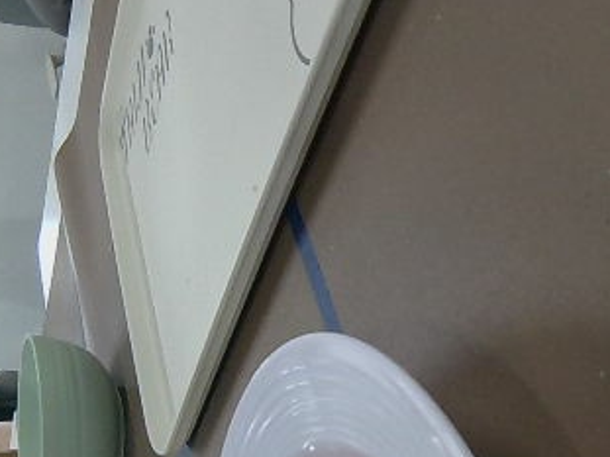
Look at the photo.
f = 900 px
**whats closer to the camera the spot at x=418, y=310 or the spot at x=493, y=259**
spot at x=493, y=259

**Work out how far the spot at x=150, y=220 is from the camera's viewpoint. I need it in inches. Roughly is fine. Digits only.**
22

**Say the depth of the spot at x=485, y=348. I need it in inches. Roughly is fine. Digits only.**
9

